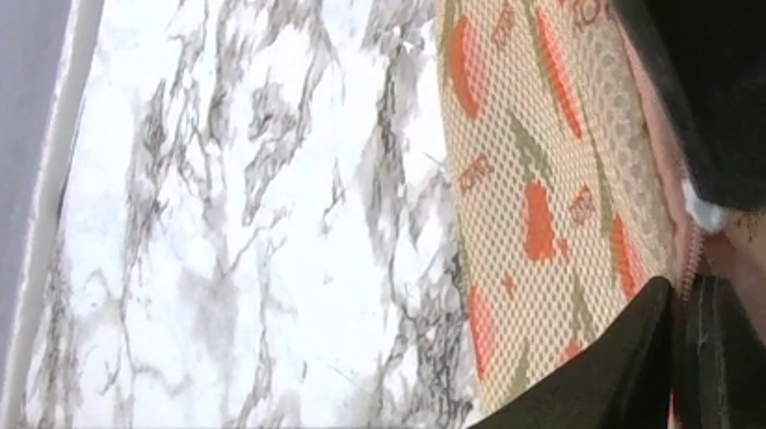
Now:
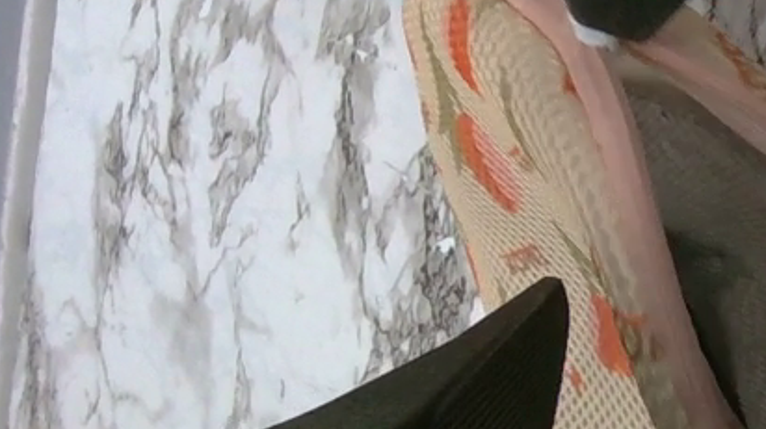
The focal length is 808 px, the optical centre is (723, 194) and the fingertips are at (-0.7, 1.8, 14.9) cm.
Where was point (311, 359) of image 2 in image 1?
[335, 341]
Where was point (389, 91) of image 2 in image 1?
[432, 83]
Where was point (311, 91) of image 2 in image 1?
[355, 80]
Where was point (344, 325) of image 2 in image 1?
[371, 310]
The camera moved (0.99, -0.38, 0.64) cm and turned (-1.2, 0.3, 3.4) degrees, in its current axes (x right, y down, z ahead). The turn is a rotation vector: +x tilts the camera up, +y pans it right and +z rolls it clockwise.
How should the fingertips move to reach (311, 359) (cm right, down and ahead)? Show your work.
Match in image 1: (335, 341)
Lens distortion: small
Corrected for the turn = (335, 341) rotated by (1.2, -0.3, -3.4) degrees = (340, 347)
Disparity in x = 340 − 311 = 29 px
Pixels from centre = 340 − 723 = -383 px
Depth = (focal length × move right − pixels from centre × move ahead) / disparity = (808 × 0.99 − (-383) × 0.64) / 29 = (799.92 − (-245.12)) / 29 = 1045.04 / 29 = 36.0 cm
Right of the camera ≈ -18.6 cm
Down from the camera ≈ 7.4 cm
From the fingertips = (right, down, depth) − fingertips = (-18.6, 7.4, 36.0) − (-0.7, 1.8, 14.9) = (-17.9, 5.6, 21.1) cm
Between the fingers? no
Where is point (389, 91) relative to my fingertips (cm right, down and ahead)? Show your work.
Match in image 1: (432, 83)
Lens distortion: small
Corrected for the turn = (432, 83) rotated by (1.2, -0.3, -3.4) degrees = (420, 83)
Disparity in x = 420 − 389 = 31 px
Pixels from centre = 420 − 723 = -303 px
Depth = (focal length × move right − pixels from centre × move ahead) / disparity = (808 × 0.99 − (-303) × 0.64) / 31 = (799.92 − (-193.92)) / 31 = 993.84 / 31 = 32.1 cm
Right of the camera = (x − centre x) × depth / focal length = (389 − 723) × 32.1 / 808 = -13.3 cm
Down from the camera = (y − centre y) × depth / focal length = (91 − 194) × 32.1 / 808 = -4.1 cm
From the fingertips = (right, down, depth) − fingertips = (-13.3, -4.1, 32.1) − (-0.7, 1.8, 14.9) = (-12.6, -5.9, 17.2) cm
Between the fingers? no
